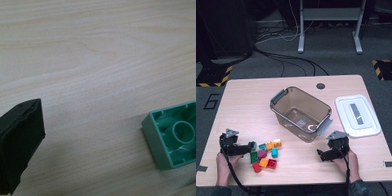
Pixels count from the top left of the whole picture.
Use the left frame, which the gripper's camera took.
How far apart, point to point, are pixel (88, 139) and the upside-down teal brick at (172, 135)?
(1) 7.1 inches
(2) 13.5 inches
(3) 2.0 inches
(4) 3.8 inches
(3)
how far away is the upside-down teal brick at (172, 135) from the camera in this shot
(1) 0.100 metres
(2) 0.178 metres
(1)
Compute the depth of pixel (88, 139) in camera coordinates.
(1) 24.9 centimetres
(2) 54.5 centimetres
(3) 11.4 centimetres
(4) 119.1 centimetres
(3)
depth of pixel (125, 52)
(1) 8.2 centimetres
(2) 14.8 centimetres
(2)
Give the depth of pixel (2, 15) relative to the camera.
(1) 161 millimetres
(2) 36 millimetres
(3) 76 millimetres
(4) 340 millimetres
(1)
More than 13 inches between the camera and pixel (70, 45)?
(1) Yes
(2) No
(2)
